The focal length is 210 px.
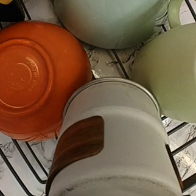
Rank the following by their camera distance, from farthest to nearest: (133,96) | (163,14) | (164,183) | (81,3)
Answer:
(163,14) → (81,3) → (133,96) → (164,183)

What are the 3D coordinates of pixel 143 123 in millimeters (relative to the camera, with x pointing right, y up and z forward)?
(24, -13, 105)

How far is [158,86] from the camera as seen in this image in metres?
0.146

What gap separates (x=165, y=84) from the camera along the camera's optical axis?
5.38 inches

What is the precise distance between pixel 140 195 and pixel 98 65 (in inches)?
6.38

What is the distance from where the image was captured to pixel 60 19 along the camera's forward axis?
188 millimetres

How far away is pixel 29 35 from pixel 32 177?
163 mm

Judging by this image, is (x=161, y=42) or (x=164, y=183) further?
(x=161, y=42)

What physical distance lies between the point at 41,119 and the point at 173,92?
9.5cm

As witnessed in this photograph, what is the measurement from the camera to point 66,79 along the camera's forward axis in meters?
0.151

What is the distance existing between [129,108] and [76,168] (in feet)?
0.153

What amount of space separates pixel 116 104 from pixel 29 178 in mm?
168

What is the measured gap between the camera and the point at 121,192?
2.99 inches

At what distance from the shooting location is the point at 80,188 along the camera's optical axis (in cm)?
7.7

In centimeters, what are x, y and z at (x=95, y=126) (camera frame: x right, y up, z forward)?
(-0.1, -1.4, 10.1)

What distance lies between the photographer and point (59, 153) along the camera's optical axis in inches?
3.89

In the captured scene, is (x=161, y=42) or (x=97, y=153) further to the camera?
(x=161, y=42)

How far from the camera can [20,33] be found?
143mm

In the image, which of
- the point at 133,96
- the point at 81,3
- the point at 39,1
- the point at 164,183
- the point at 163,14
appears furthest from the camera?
the point at 39,1

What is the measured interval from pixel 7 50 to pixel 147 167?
0.122m

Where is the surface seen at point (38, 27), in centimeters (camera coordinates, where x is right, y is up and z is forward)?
(-4.7, 5.5, 15.1)

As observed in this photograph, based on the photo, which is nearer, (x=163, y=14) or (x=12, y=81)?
(x=12, y=81)

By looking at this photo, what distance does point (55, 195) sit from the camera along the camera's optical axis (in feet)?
0.266
